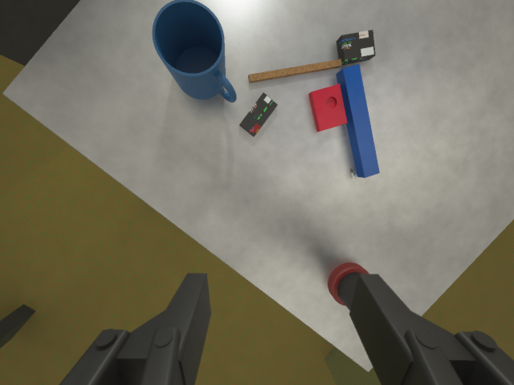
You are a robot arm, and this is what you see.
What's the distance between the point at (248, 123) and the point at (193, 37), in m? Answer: 0.147 m.
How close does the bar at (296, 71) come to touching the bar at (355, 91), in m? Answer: 0.009 m.
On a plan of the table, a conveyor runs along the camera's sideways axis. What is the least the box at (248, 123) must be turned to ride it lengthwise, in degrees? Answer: 52 deg.
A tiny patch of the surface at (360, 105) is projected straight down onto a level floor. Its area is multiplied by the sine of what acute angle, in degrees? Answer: 90 deg.
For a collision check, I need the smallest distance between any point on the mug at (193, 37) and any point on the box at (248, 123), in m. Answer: 0.036 m.
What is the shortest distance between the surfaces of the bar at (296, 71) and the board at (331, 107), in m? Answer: 0.030 m.
